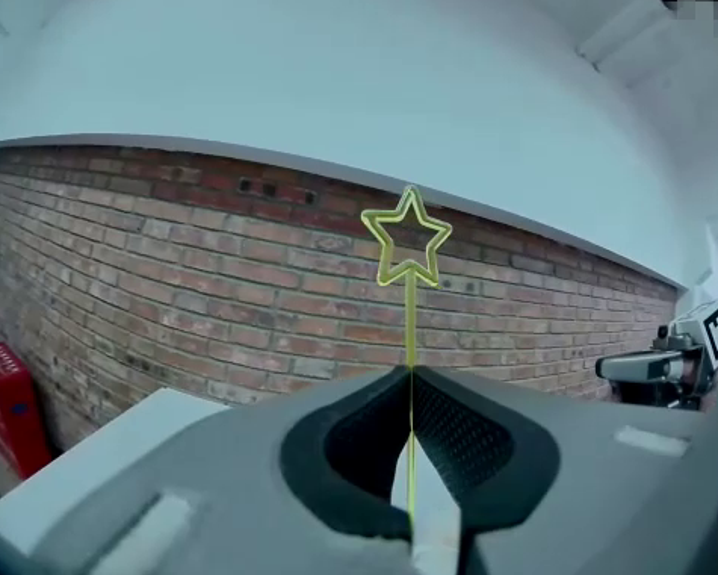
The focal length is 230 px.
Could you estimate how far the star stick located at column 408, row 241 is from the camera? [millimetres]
645 millimetres
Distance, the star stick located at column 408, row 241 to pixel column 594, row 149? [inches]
39.6 inches
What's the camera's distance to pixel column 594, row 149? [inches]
22.2 inches
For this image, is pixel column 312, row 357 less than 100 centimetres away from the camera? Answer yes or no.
yes
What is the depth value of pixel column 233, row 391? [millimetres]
616 millimetres
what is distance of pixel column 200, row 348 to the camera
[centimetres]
60.5 centimetres
